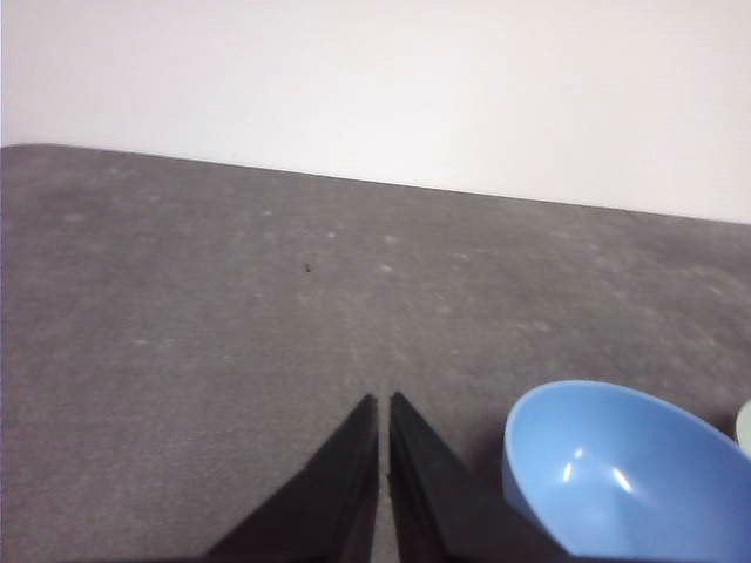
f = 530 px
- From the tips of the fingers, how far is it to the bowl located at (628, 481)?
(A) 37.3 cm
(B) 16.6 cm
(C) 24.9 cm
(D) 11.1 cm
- C
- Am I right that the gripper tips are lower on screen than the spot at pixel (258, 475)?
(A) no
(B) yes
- A
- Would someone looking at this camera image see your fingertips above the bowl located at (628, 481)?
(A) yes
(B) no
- A
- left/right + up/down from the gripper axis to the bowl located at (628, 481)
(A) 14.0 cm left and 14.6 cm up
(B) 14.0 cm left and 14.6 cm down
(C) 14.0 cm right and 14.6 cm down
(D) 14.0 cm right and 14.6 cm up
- C
